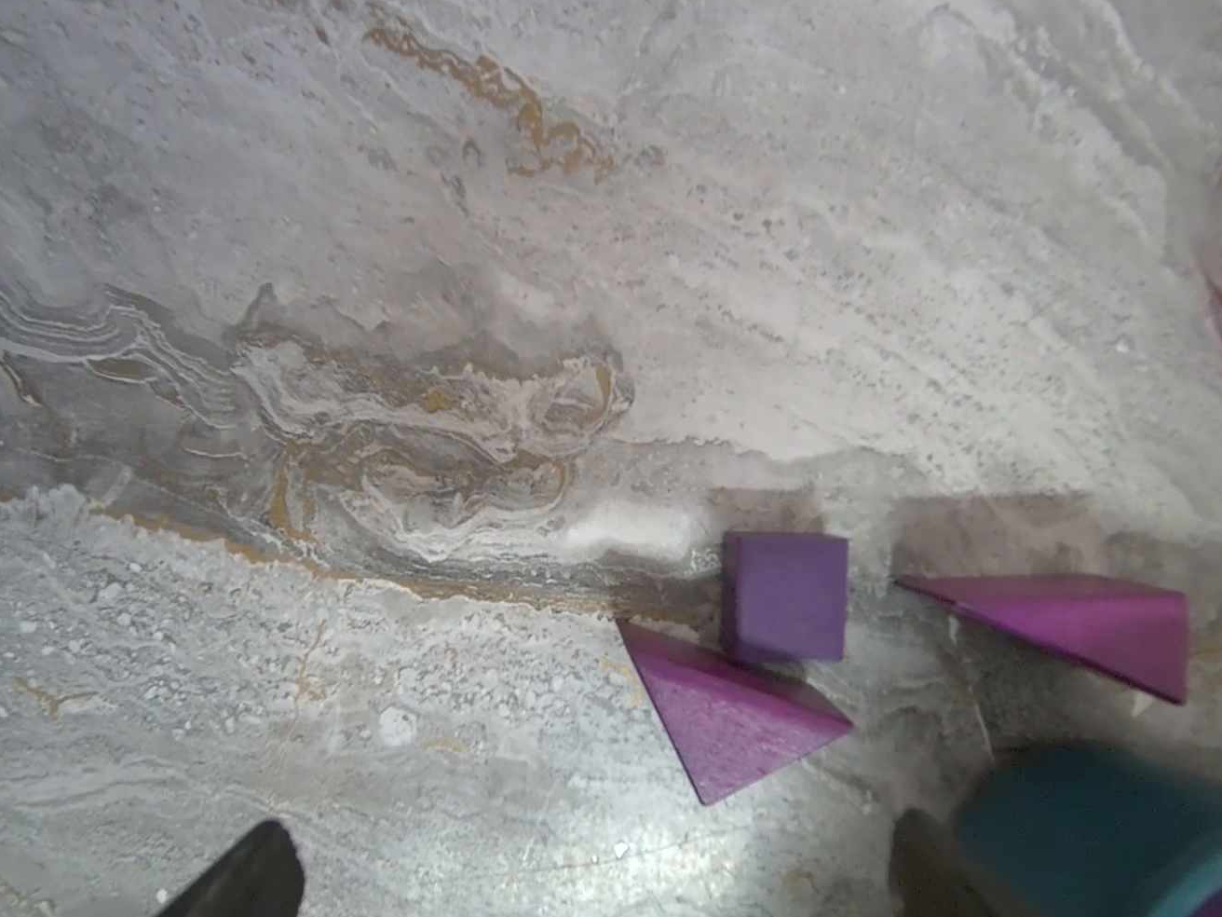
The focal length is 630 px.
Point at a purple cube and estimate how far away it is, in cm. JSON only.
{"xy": [785, 579], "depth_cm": 15.8}
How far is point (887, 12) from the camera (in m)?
0.167
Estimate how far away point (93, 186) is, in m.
0.159
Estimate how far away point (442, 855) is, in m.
0.171
